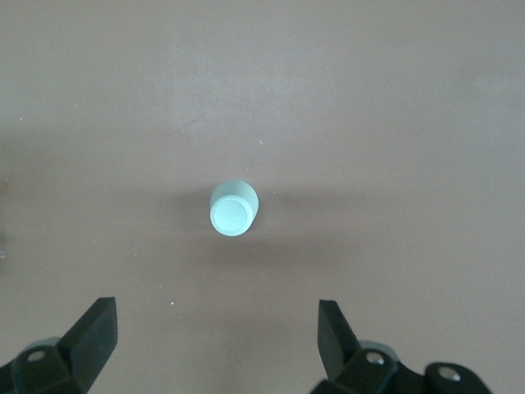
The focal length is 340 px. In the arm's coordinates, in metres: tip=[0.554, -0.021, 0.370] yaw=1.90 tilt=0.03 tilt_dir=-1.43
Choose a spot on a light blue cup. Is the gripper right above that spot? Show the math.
Light blue cup: pixel (234, 202)
Going straight down, the gripper lands at: (239, 203)
Offset right in the image ≈ -0.007 m
Offset up in the image ≈ 0.001 m
Image right, in the arm's axes = (cos(yaw), sin(yaw)) = (cos(1.90), sin(1.90)) = (-0.323, 0.946)
Image up, in the arm's axes = (-sin(yaw), cos(yaw)) = (-0.946, -0.323)
Move = offset right * image right + offset up * image up = -0.007 * (-0.323, 0.946) + 0.001 * (-0.946, -0.323) = (0.001, -0.007) m
New position = tip + move = (0.554, -0.021) + (0.001, -0.007) = (0.555, -0.028) m
Length of the move = sqrt(0.001^2 + (-0.007)^2) = 0.007 m
Lined up (within 0.02 m)? 0.007 < 0.02, so yes
